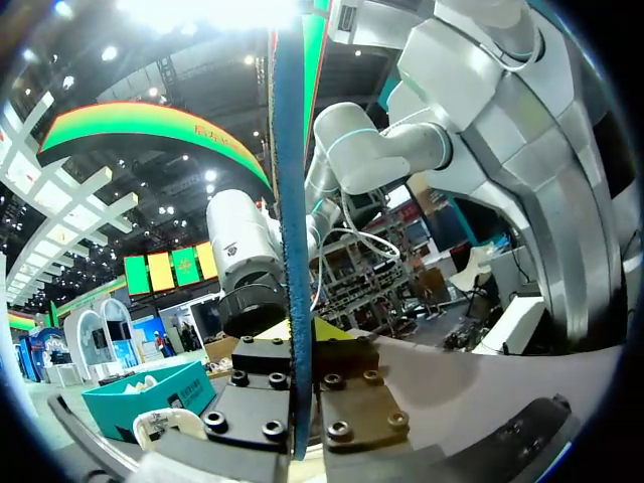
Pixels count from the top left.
Camera-to-pixel (426, 295) range? Round it. 2.6 m
Find the real distance, not the image one, between the insole seen at (293, 201) and pixel (420, 327). Round it. 2.8 m
dist pixel (303, 305) to pixel (200, 387)? Round it. 0.7 m
Answer this for the image: the insole seen at (293, 201) closer to the camera than pixel (200, 387)? Reply YES or NO. YES
